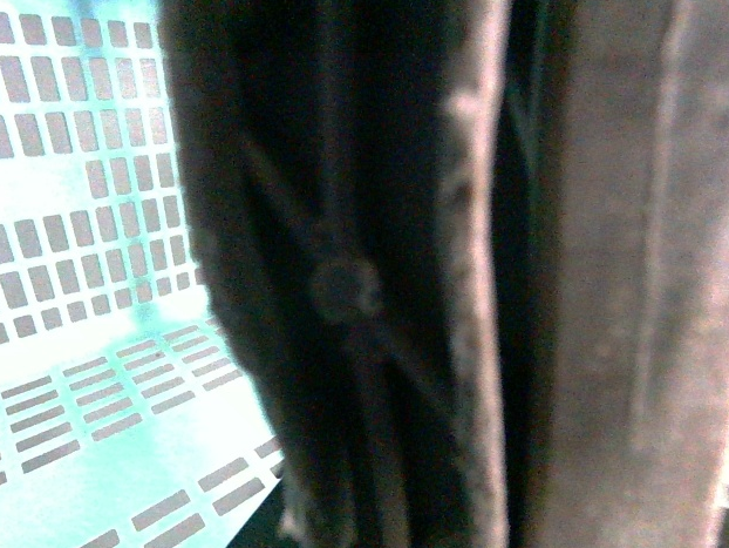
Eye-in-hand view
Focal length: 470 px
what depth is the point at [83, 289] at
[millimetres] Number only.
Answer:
264
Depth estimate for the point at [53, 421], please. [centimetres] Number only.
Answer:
22.6
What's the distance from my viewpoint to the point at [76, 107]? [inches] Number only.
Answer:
9.2
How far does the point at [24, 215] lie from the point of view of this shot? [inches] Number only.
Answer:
9.2
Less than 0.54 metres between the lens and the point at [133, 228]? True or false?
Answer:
True.
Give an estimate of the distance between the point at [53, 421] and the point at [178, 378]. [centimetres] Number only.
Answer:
6.1
